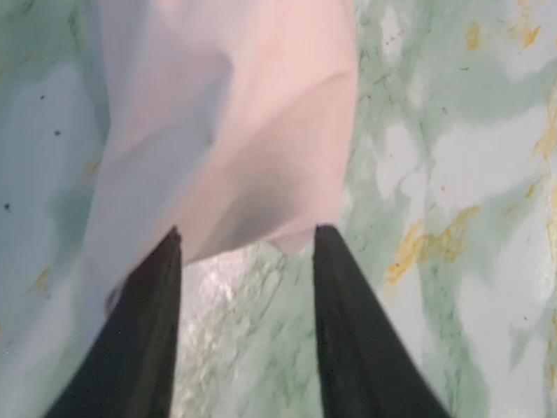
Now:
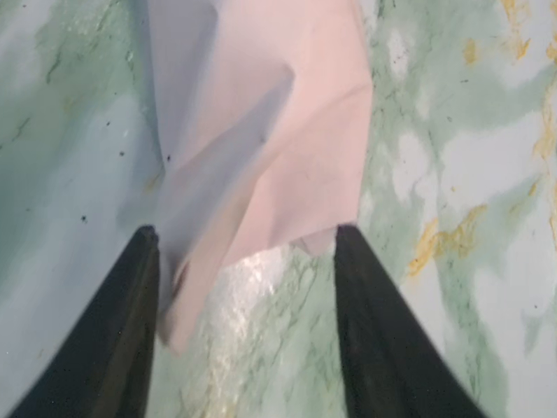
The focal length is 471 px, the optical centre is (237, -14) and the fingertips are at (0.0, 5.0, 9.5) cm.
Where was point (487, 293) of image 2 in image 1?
[473, 302]
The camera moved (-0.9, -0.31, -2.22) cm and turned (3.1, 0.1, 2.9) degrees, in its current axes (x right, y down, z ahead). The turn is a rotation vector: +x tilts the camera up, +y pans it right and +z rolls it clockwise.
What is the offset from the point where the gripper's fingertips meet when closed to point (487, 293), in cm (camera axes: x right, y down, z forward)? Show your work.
Match in image 1: (473, 302)
Lens distortion: small
Without the rotation = (473, 302) rotated by (-3.1, -0.1, -2.9) degrees = (498, 327)
Disparity in y = 327 - 293 = 34 px
Pixels from centre = 327 - (-14) = 341 px
Depth = (focal length · move down - pixels from centre · move ahead) / disparity = (471 · (-0.31) - 341 · (-2.22)) / 34 = (-146.01 - (-757.02)) / 34 = 611.01 / 34 = 18.0 cm
Right of the camera ≈ 9.5 cm
Down from the camera ≈ 11.0 cm
Offset = (right, down, depth) - fingertips = (9.5, 11.0, 18.0) - (0.0, 5.0, 9.5) = (9.5, 6.0, 8.5) cm
Between the fingers? no
